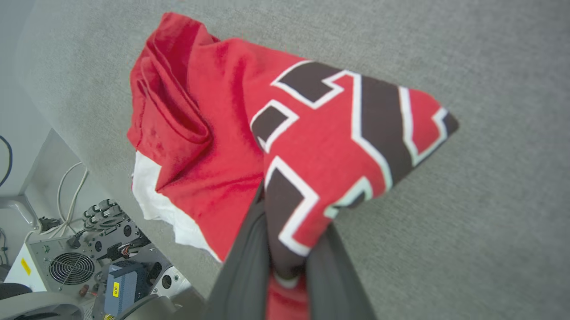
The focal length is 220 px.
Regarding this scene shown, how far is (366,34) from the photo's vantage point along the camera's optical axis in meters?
0.161

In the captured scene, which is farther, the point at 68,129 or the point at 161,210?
the point at 68,129

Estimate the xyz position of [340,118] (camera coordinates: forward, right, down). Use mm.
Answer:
(75, 20, -13)

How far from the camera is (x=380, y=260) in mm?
142

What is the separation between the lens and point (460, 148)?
0.133 metres

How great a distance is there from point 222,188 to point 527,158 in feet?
0.601

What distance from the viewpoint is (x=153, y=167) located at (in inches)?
7.30

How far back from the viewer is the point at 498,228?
0.403ft

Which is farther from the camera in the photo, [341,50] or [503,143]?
[341,50]

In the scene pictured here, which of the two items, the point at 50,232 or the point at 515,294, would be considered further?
the point at 50,232

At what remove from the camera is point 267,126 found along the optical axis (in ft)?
0.287

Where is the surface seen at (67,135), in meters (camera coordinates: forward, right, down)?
(0.283, -0.294, -0.028)

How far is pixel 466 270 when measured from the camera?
12.6 cm

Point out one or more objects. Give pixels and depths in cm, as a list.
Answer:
- garment [214,133]: 13.0 cm
- fan [71,266]: 61.2 cm

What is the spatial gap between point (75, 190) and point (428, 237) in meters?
1.141

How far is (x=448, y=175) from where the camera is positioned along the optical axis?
0.438 feet

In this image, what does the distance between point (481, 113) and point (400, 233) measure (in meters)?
0.091

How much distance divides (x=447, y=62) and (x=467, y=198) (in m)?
0.090
